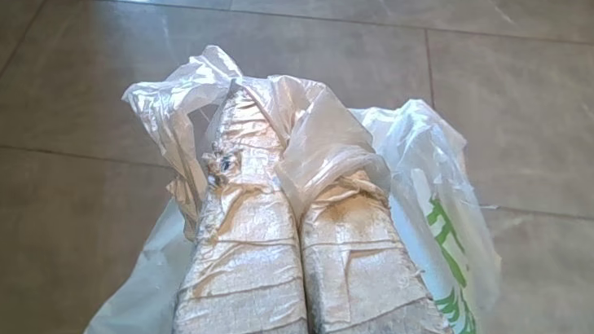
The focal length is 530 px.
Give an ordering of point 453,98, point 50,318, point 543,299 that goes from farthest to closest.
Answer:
point 453,98, point 543,299, point 50,318

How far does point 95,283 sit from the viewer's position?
755 millimetres

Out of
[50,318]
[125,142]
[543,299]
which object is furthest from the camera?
[125,142]

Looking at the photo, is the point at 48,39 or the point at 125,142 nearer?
the point at 125,142

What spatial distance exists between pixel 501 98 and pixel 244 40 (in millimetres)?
507

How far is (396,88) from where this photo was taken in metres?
1.021

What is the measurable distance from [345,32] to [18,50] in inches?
26.62

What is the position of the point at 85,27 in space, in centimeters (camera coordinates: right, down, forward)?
(-44.8, -29.5, 105.5)

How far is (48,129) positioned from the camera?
90.0 centimetres

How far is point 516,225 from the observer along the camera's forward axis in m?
0.877

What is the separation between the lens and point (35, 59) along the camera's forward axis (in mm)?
994

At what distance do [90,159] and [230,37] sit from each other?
388mm

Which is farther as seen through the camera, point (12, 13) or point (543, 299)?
point (12, 13)

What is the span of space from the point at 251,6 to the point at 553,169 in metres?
0.662

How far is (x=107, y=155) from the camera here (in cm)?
88.1

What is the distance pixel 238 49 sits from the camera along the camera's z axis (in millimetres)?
1057

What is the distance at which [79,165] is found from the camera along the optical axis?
2.842 ft

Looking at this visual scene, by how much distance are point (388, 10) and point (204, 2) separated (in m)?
0.402

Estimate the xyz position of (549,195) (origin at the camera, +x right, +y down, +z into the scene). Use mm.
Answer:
(406, 45, 913)

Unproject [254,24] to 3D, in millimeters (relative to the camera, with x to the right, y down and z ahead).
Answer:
(-92, -301, 1096)

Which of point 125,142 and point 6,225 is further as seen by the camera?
point 125,142

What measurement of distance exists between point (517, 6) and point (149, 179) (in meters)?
0.879

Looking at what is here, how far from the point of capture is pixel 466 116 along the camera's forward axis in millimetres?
997
